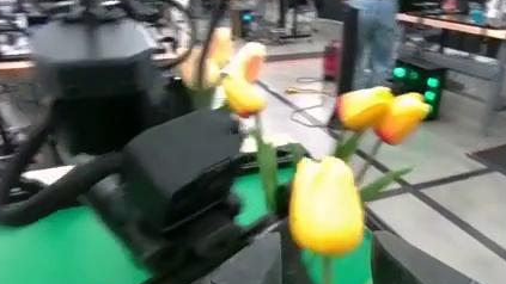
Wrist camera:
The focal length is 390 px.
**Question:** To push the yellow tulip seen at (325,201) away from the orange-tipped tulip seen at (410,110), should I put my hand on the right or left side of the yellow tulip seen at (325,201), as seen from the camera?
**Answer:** right

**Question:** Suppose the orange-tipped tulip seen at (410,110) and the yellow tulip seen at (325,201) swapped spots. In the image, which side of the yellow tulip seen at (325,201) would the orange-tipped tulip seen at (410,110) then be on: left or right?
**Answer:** left

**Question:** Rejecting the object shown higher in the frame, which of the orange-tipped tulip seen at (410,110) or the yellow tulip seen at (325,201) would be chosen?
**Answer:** the yellow tulip

